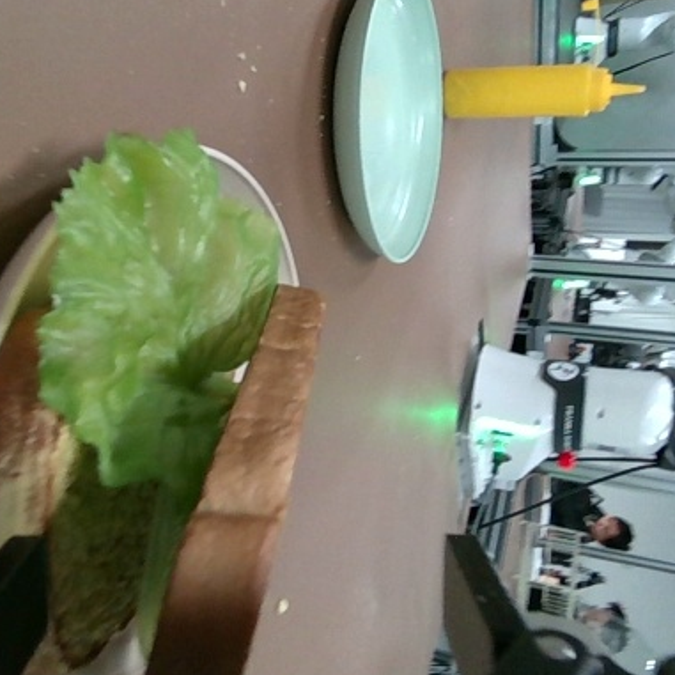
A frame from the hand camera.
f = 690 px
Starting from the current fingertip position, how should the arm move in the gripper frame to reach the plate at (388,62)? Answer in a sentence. Head 8.3 centimetres to the right, 20.1 centimetres up and 36.5 centimetres forward.
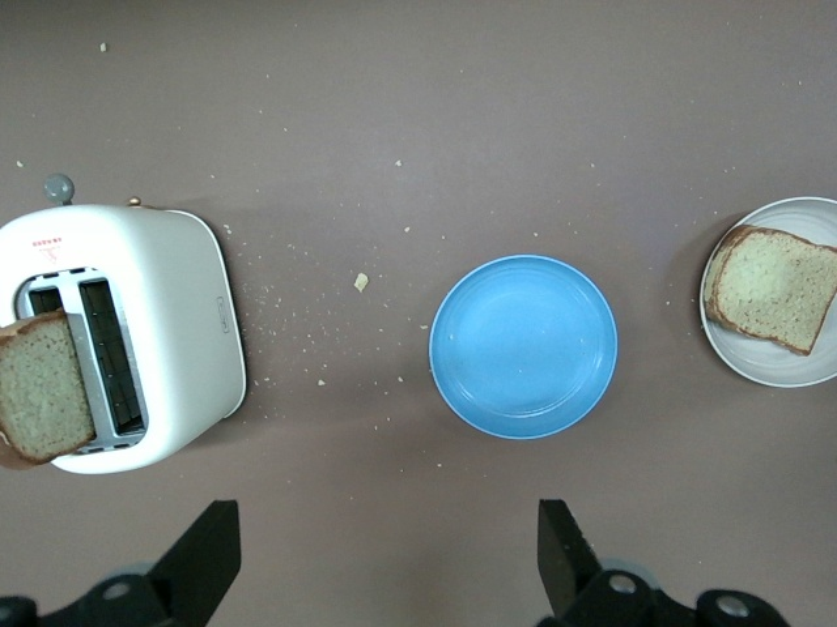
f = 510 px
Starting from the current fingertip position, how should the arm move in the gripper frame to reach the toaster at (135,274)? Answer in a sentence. Head 21.6 centimetres to the left, 7.6 centimetres up and 23.9 centimetres forward.
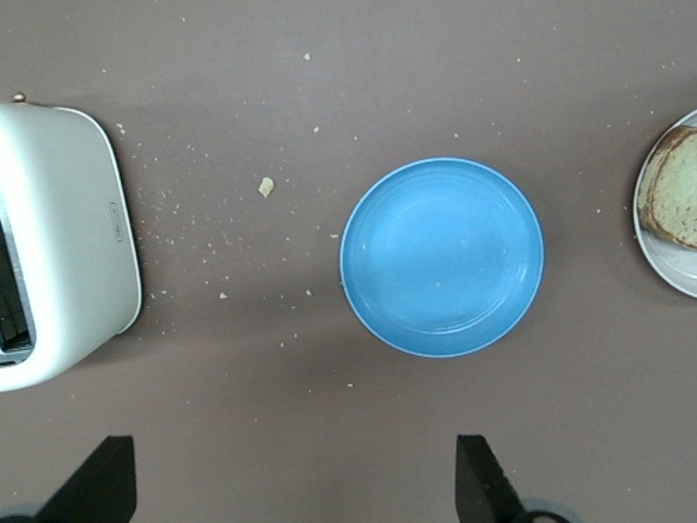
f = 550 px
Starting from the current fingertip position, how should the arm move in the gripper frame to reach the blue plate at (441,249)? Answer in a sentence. Head 12.0 centimetres to the right, 2.0 centimetres up and 38.6 centimetres forward.
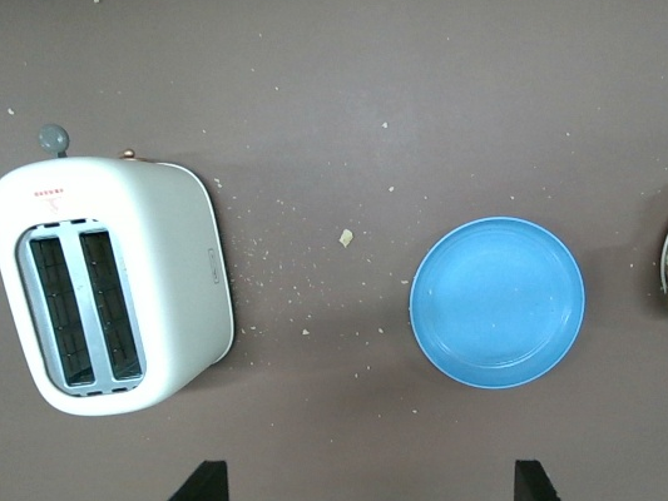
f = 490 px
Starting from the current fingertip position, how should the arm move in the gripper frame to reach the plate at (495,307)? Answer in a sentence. Head 11.7 centimetres to the right, 0.3 centimetres up and 40.4 centimetres forward.
